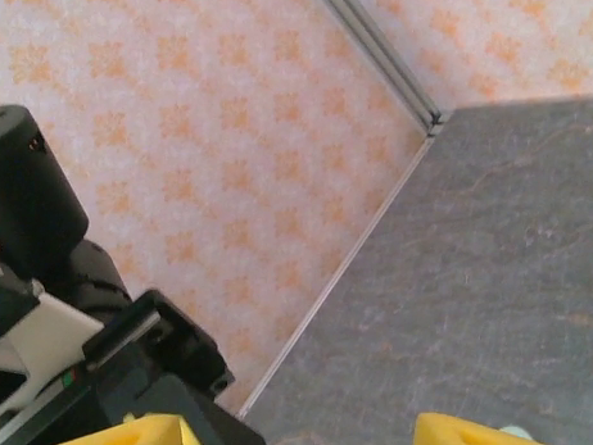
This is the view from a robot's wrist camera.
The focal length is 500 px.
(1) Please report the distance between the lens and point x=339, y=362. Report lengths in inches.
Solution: Approximately 27.6 inches.
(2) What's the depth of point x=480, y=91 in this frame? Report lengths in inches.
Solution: Maybe 32.8 inches.
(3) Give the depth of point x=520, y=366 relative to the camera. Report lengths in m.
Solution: Estimated at 0.514 meters.
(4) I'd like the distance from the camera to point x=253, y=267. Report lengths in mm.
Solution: The depth is 843 millimeters.
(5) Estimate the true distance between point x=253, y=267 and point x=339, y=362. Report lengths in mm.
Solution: My estimate is 229 millimeters.
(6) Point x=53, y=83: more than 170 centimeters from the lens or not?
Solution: No
